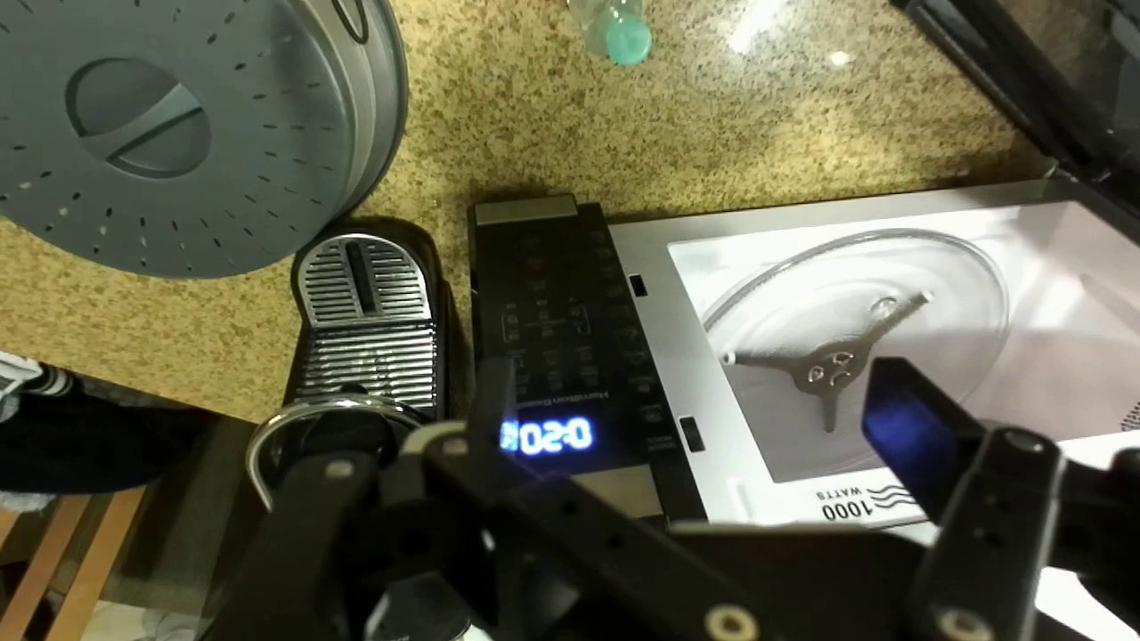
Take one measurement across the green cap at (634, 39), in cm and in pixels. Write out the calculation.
True size ≈ 2.3 cm
Opposite edges: (605, 39), (651, 39)
Size in pixels = 651 − 605 = 46 px
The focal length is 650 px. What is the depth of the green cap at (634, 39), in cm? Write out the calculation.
Distance from the camera = focal length × true size / size in pixels = 650 × 2.3 / 46 = 32.5 cm
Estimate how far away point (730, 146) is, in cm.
49.7
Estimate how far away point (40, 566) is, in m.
0.82
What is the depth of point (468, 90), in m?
0.44
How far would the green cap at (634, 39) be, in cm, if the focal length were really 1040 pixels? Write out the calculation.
Distance from the camera = focal length × true size / size in pixels = 1040 × 2.3 / 46 = 52.0 cm
